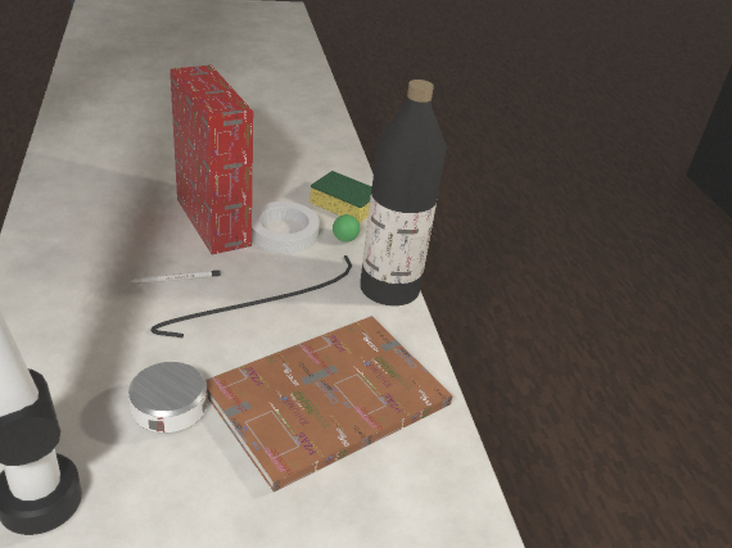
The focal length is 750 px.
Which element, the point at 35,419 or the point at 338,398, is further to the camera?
the point at 338,398

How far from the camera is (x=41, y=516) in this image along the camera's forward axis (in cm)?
70.3

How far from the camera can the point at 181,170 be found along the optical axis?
3.754ft

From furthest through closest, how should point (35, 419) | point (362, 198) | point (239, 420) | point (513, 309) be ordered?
point (513, 309), point (362, 198), point (239, 420), point (35, 419)

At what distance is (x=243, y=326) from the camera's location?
985mm

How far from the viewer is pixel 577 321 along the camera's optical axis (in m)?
2.242

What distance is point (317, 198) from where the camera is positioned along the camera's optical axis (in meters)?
1.229

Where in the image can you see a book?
[324,399]

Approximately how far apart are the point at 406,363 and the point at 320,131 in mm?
667

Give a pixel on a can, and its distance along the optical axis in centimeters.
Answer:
[167,397], 82.8 centimeters

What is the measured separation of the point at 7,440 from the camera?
63.9cm

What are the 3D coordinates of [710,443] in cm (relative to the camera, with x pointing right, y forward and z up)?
(88.1, 189.9, -43.3)

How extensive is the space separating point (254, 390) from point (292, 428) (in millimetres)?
71

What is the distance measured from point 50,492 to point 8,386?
0.150m

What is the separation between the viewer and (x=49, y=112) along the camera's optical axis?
140.5 centimetres

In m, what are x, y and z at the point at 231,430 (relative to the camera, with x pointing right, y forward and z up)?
(-0.151, 0.843, -0.176)

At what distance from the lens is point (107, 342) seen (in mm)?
936

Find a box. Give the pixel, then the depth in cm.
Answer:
(213, 157), 100.8 cm

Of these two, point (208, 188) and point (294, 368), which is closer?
point (294, 368)

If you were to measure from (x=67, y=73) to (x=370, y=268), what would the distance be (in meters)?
0.905
